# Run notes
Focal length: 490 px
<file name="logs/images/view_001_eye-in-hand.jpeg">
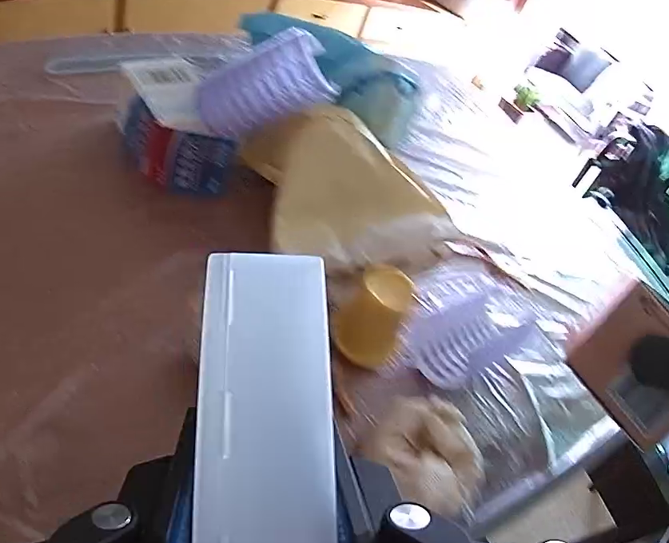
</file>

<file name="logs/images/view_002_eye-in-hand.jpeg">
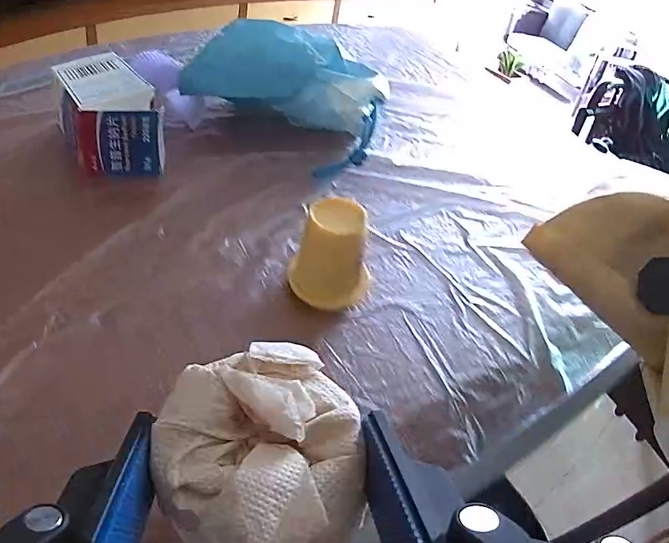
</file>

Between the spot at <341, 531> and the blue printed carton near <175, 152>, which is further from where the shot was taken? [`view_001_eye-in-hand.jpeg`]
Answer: My answer is the blue printed carton near <175, 152>.
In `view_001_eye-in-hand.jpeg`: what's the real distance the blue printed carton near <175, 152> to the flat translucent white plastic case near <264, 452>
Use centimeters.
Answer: approx 20.3 cm
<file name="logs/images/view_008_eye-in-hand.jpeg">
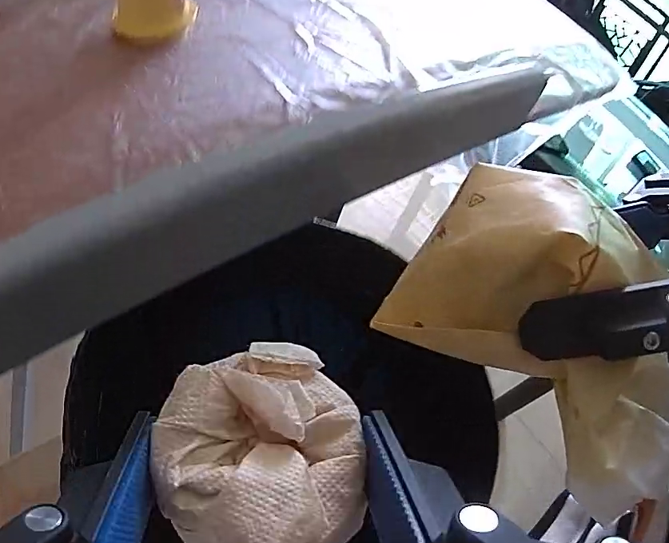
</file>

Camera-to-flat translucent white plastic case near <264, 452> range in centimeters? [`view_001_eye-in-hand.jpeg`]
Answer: 8.5 cm, roughly.
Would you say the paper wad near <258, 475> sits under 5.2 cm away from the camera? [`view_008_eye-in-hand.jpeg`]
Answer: no
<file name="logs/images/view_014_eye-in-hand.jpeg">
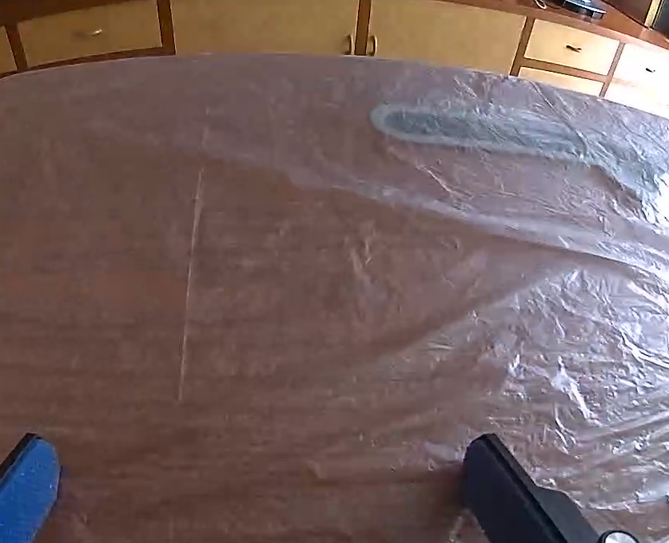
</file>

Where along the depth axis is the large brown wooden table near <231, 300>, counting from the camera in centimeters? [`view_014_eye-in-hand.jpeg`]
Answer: I'd say 13.3 cm.
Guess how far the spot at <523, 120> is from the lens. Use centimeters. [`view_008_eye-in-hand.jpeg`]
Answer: 22.7 cm from the camera.
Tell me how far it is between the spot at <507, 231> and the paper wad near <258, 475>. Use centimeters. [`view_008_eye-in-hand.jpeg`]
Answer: approx 9.9 cm
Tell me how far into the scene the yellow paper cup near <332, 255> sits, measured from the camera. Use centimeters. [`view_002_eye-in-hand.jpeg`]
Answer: About 19.0 cm.
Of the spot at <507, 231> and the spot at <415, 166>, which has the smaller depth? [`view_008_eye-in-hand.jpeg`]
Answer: The spot at <507, 231>, I think.
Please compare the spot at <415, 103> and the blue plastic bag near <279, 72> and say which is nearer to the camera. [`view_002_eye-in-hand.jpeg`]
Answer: The blue plastic bag near <279, 72> is nearer the lens.
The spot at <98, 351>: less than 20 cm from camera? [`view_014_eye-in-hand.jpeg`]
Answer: yes
